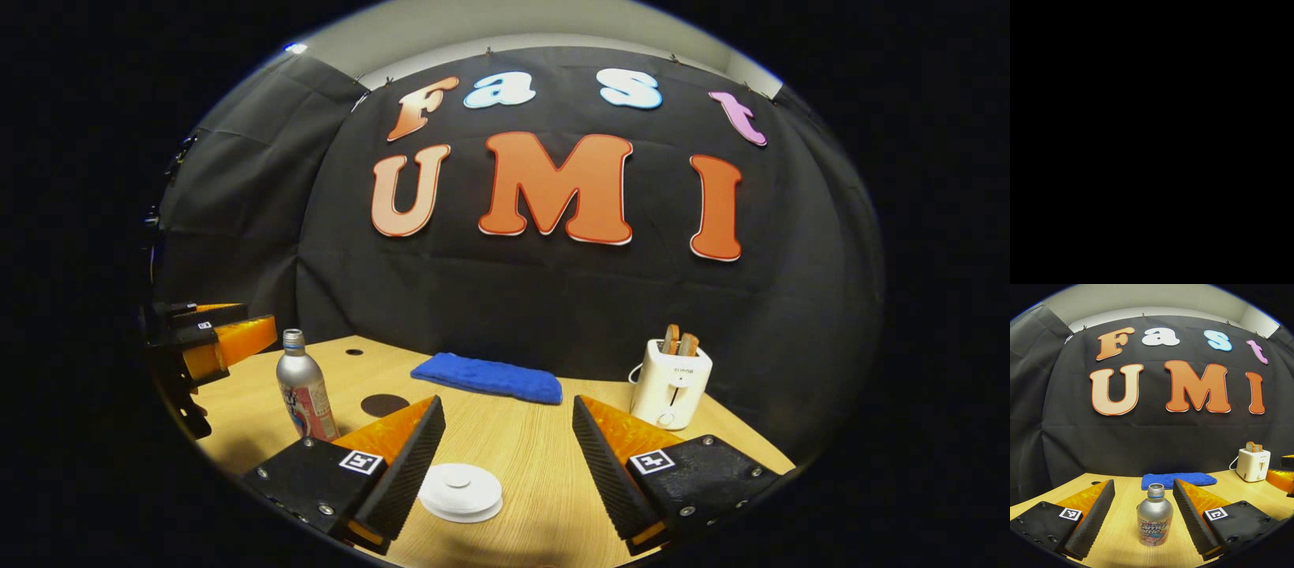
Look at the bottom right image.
The spot at column 1096, row 416 is less than 40 centimeters from camera, true? Yes or no?
no
The spot at column 1172, row 413 is less than 100 centimeters from camera, true? Yes or no?
yes
The spot at column 1045, row 377 is less than 20 centimeters from camera, true? Yes or no?
no
The spot at column 1135, row 362 is less than 42 centimeters from camera, true? Yes or no?
no
